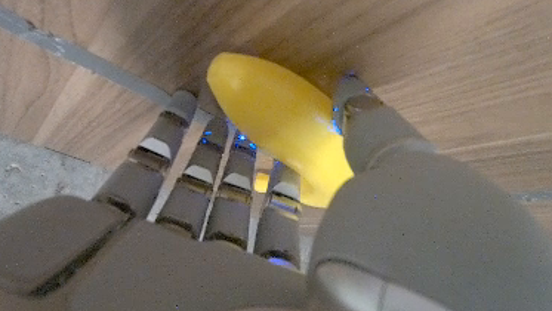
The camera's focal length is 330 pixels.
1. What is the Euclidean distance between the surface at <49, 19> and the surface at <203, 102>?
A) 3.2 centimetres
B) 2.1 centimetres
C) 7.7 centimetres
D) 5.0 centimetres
C)
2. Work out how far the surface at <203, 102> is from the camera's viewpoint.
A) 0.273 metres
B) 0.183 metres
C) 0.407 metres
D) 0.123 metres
B)
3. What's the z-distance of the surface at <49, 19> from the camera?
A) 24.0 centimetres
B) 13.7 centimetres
B)
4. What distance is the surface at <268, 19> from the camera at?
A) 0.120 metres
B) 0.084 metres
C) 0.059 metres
A)
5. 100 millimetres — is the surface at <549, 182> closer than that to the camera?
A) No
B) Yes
A)
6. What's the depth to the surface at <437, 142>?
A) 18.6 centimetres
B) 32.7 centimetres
A)
